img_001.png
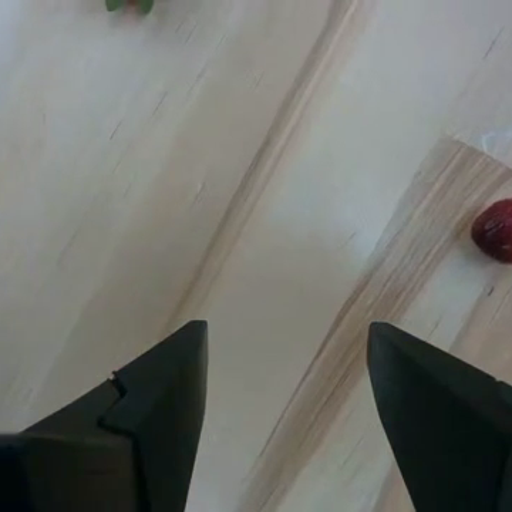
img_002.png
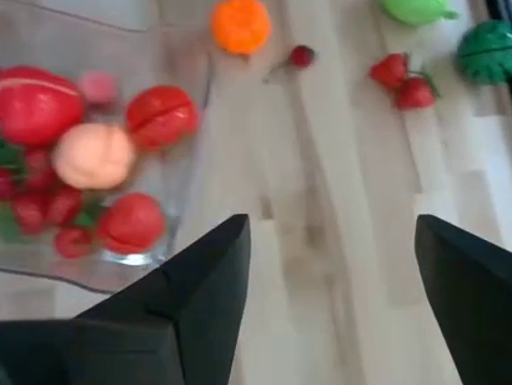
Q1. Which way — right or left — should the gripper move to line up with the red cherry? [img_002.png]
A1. Left

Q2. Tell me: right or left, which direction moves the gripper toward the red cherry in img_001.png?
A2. Right

